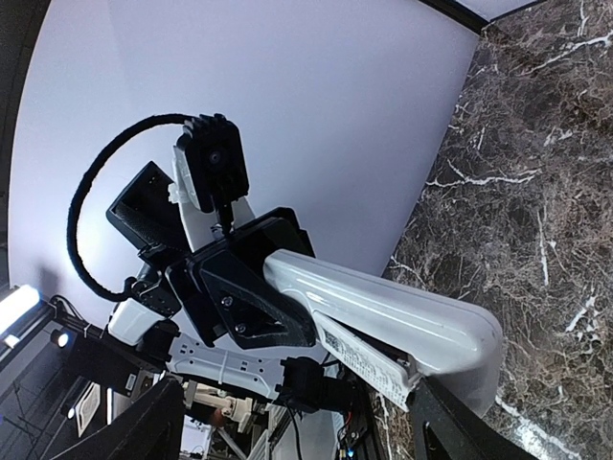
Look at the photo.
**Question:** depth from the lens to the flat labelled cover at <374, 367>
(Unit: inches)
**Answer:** Its depth is about 4.4 inches.

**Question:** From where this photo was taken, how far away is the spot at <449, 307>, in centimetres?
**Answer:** That's 9.1 centimetres.

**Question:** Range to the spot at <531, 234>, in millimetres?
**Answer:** Looks like 293 millimetres.

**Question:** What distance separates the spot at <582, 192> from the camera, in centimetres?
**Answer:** Looks like 23.2 centimetres.

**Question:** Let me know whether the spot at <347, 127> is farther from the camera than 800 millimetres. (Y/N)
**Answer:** N

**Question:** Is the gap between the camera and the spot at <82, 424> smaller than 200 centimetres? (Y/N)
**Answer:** N

